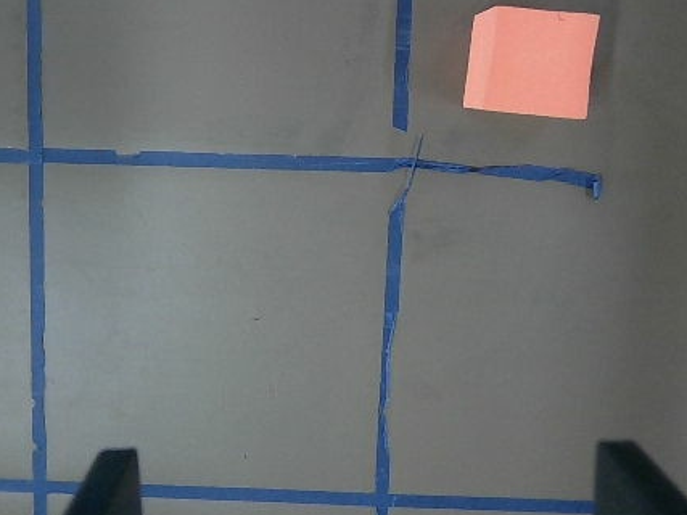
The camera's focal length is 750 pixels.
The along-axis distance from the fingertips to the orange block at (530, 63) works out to 27.6 cm.
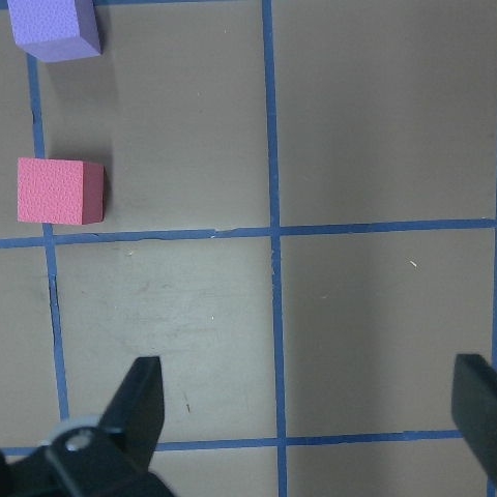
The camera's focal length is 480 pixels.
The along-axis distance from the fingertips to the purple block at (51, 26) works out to 30.3 cm.
